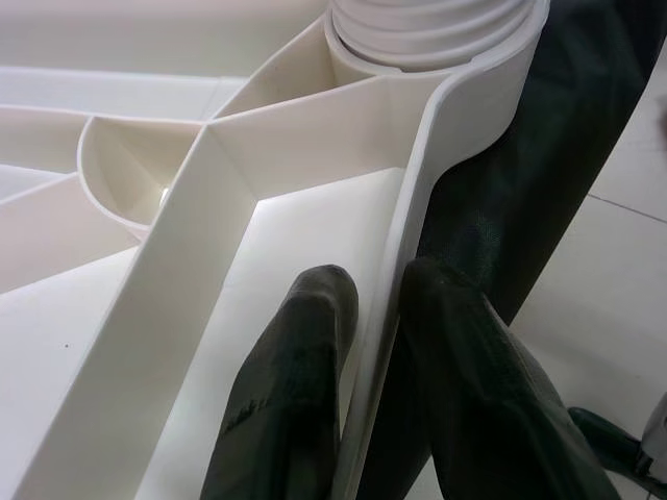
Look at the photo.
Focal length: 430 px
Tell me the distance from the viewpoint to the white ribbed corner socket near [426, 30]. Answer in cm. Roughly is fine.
About 10 cm.
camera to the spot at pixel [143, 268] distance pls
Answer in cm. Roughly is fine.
About 11 cm.
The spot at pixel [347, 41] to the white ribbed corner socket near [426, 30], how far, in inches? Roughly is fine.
About 1 in.
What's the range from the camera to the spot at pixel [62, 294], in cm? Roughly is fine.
About 16 cm.
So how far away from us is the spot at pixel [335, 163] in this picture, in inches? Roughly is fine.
About 6 in.
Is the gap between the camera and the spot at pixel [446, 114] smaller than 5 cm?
No.
